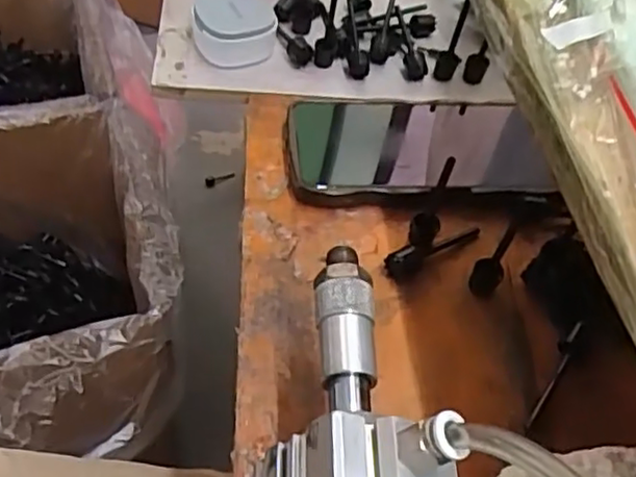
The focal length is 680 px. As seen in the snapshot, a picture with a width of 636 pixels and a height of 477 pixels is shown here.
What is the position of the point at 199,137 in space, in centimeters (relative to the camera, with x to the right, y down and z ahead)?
(-24.7, -20.8, 140.4)

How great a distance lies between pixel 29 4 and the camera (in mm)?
994

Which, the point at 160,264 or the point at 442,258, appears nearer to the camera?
the point at 442,258

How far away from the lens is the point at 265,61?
473 millimetres

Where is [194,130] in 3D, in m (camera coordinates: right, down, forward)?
(-0.257, -0.222, 1.400)

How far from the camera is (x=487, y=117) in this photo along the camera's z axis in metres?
0.54

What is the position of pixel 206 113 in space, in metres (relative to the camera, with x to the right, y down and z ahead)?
(-0.223, -0.250, 1.353)

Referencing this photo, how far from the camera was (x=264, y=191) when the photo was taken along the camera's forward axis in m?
0.40

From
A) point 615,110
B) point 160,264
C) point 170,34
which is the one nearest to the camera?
point 615,110

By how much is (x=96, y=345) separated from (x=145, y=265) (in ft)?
0.32

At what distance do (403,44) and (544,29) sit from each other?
23.5 cm

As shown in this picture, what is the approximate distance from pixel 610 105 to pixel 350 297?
116 mm

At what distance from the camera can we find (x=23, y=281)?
862mm

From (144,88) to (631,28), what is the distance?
2.982 feet

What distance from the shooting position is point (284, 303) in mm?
355

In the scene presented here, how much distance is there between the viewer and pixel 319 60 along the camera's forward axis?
1.550ft

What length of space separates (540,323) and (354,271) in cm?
13.2

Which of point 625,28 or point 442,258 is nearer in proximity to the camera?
point 625,28

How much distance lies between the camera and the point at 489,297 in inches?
14.45

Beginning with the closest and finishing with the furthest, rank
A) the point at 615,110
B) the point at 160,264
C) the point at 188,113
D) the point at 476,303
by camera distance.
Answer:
the point at 615,110, the point at 476,303, the point at 160,264, the point at 188,113

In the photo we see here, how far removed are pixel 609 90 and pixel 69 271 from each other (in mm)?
801

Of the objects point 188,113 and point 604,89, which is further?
point 188,113

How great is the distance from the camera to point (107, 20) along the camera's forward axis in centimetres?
105.7
